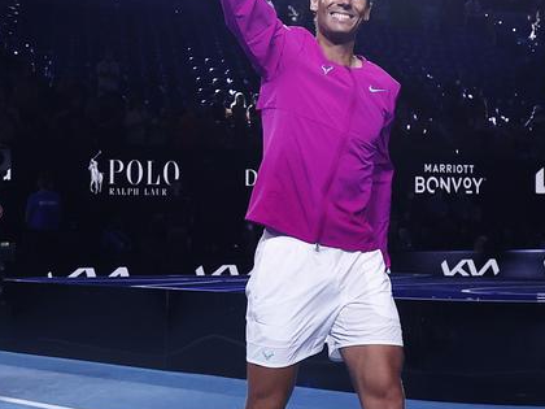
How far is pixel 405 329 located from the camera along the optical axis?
9.48 meters

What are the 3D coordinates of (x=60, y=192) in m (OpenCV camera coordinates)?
(-2.61, -0.15, 17.31)

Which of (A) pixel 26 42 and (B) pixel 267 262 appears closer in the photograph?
(B) pixel 267 262

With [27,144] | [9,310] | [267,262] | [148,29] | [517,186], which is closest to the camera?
[267,262]

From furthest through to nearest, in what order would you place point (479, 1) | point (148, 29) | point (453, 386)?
point (479, 1)
point (148, 29)
point (453, 386)

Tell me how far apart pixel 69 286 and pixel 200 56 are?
13.1m

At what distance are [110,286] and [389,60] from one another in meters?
15.4

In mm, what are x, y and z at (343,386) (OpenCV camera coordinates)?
(481, 1230, 9627)

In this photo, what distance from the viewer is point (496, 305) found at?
900 cm

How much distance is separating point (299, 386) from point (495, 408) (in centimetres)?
153

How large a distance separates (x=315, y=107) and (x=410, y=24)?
23.0m

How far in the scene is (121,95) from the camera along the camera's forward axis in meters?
19.9

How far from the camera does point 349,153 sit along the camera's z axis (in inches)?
174

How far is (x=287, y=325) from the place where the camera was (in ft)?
14.4

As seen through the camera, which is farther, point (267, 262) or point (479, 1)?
point (479, 1)

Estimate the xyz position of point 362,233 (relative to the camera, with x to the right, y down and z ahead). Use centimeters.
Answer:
(29, 9, 446)

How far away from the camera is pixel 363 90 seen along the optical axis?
14.7 feet

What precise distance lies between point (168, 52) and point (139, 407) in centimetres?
1576

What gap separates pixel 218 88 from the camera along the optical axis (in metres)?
22.8

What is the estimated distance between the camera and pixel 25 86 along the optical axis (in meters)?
18.7

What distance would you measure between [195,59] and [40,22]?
2.70 metres

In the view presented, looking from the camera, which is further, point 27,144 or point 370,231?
point 27,144

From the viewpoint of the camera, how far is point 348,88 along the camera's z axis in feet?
14.7
